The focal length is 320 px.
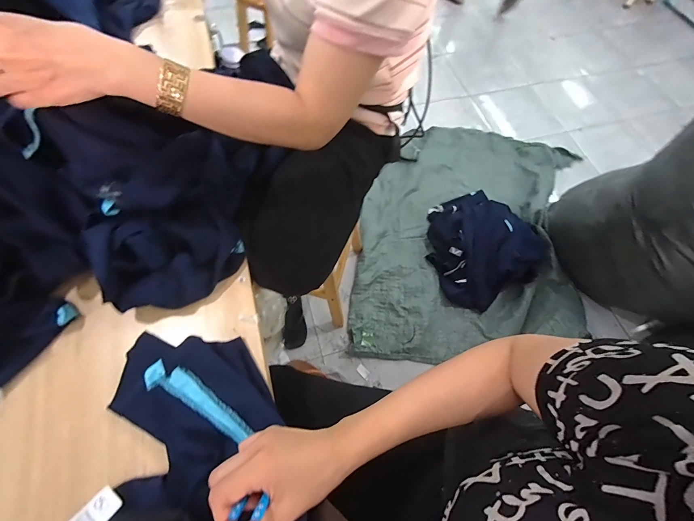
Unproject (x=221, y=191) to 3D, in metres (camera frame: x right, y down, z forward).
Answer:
(-0.175, -0.097, 0.446)

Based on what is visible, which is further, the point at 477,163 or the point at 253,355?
the point at 477,163

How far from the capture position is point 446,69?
189.6cm

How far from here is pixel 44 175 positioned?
1.446ft

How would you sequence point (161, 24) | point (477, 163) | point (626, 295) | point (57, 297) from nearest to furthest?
point (57, 297) < point (161, 24) < point (626, 295) < point (477, 163)

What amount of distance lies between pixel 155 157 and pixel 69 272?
0.672ft

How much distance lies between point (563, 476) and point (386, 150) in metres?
0.562

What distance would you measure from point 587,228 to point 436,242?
1.744 ft

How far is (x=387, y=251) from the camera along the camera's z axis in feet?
4.589

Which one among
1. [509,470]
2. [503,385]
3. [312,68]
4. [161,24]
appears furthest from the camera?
[161,24]

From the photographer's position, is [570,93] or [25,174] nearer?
[25,174]

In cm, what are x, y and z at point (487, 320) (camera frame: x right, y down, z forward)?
(55.8, 24.1, 127.0)

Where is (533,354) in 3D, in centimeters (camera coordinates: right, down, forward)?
(18.5, 9.3, 31.7)

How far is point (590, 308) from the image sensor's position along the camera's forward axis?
132.6 cm

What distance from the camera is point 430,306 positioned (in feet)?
4.266

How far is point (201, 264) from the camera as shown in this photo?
1.504 feet

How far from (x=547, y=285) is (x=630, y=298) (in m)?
0.269

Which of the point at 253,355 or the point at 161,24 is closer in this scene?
the point at 253,355

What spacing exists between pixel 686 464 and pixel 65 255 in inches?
24.40

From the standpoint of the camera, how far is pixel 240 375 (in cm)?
41.6

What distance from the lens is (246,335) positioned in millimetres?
461

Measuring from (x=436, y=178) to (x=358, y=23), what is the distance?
1.341m

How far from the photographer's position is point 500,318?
1.268 metres
